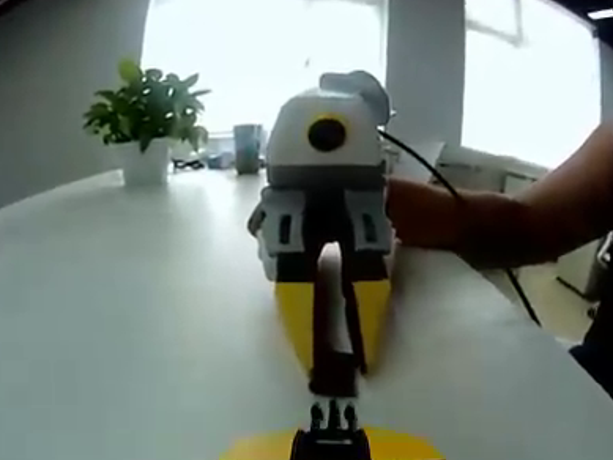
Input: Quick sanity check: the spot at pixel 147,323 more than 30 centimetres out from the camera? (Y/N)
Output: N
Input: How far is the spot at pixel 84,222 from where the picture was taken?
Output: around 46.9 centimetres
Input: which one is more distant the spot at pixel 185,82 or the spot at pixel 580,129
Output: the spot at pixel 580,129
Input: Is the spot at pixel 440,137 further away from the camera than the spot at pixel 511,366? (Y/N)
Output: Y
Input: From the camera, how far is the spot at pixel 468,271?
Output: around 30.9 centimetres
